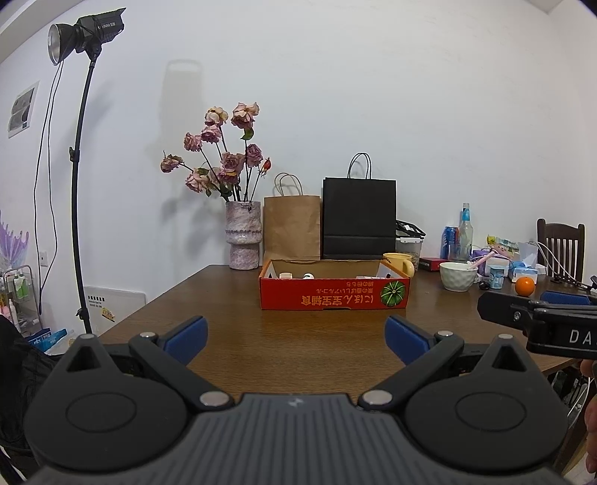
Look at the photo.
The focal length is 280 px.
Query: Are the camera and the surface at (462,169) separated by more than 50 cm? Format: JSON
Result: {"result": true}
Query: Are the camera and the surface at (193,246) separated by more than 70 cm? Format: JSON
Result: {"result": true}
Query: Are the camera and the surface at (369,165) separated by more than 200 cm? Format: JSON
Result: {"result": false}
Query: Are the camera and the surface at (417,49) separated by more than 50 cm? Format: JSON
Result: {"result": true}
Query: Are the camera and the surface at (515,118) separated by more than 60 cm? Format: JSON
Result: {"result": true}
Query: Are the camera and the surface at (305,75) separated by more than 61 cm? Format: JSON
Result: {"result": true}
